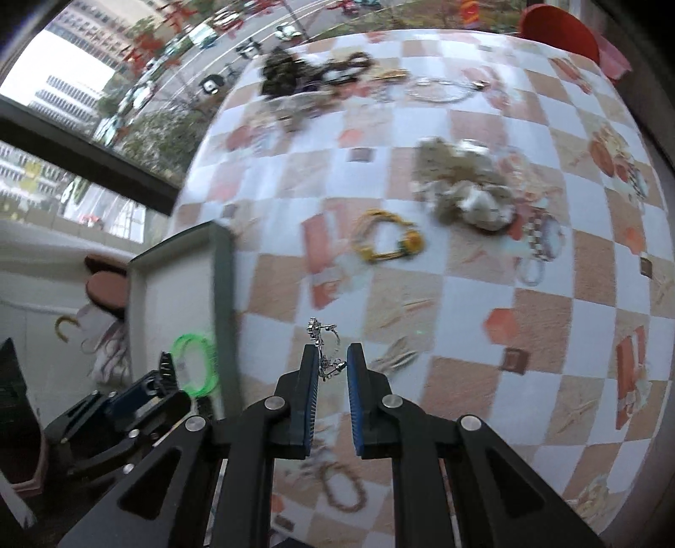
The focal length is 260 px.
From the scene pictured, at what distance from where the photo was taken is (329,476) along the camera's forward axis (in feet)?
0.67

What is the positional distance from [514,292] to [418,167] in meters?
0.13

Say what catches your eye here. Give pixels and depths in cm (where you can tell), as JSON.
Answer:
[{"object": "yellow bracelet", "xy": [390, 235]}, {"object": "cream scrunchie", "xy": [463, 186], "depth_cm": 18.5}, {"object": "checkered desk", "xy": [463, 295], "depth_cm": 19.4}]

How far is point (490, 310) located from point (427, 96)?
25.4 cm

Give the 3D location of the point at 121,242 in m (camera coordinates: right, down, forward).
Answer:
(-2.624, -0.570, 2.436)

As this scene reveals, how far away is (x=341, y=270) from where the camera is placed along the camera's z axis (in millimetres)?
237

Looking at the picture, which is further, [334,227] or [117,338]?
[117,338]

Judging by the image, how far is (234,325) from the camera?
27.0 centimetres

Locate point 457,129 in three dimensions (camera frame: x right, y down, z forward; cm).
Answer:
(13.6, -17.0, 21.5)

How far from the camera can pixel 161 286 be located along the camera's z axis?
0.33 metres

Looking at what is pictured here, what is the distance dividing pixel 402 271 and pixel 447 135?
15.8 centimetres

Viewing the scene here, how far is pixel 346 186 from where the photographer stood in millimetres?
251

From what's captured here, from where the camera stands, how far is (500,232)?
188 millimetres

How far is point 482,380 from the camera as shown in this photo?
0.17 metres

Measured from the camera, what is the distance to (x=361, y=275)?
23.0cm

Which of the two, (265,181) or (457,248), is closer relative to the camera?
(457,248)

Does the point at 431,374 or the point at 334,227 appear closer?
the point at 431,374

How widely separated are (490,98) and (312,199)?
0.839 feet
